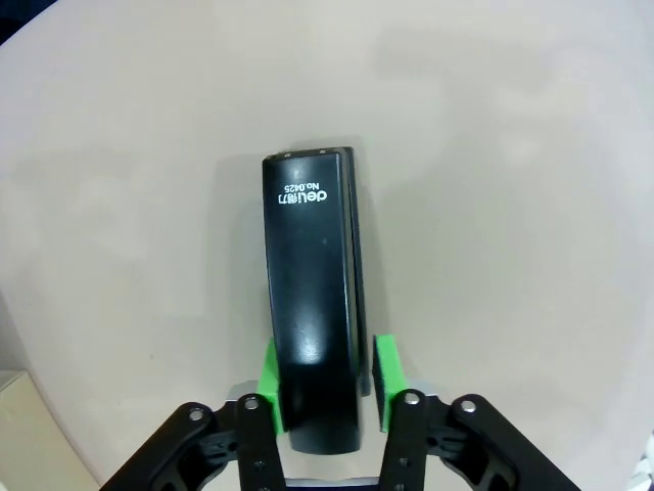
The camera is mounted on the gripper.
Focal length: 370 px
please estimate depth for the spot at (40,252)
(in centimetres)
18.2 centimetres
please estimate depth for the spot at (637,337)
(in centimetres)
15.5 centimetres
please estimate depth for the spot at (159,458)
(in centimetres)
7.8 centimetres
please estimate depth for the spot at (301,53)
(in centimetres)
13.8 centimetres
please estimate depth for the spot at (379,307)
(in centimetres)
16.6 centimetres
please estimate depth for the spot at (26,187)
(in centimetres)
17.1 centimetres
